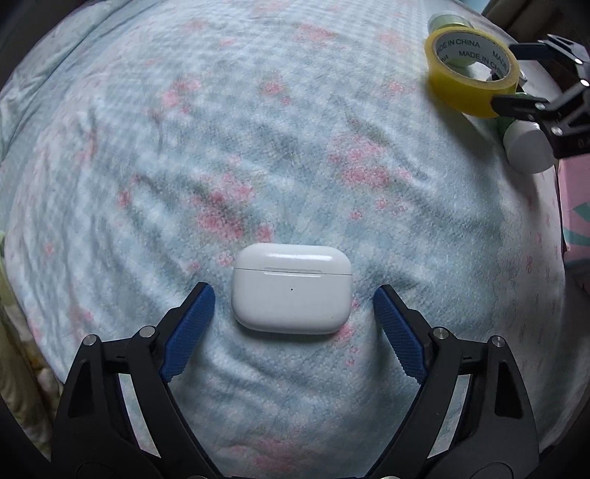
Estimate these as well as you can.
**Question:** Which way does the yellow tape roll travel if it's shoved outward, away from the photo's middle, left or right?
**Answer:** right

**Question:** For someone looking through this camera's viewfinder, is the yellow tape roll on their left or right?
**Answer:** right

